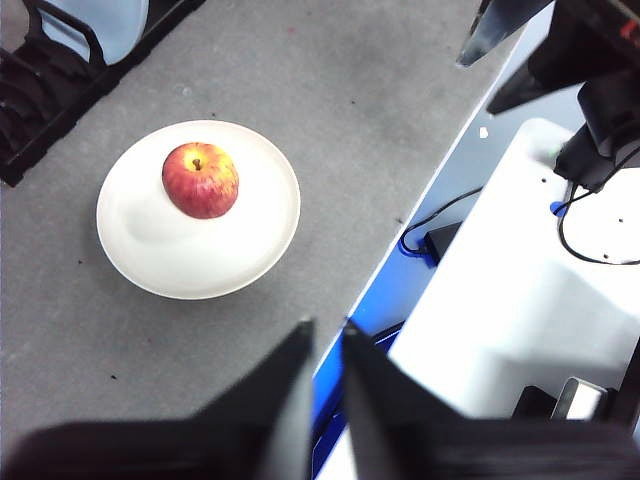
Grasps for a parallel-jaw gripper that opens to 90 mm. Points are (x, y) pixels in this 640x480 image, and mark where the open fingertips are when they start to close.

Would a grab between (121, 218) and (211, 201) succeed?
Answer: No

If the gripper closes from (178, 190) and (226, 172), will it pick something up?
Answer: No

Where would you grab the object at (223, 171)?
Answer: [[158, 197], [244, 165]]

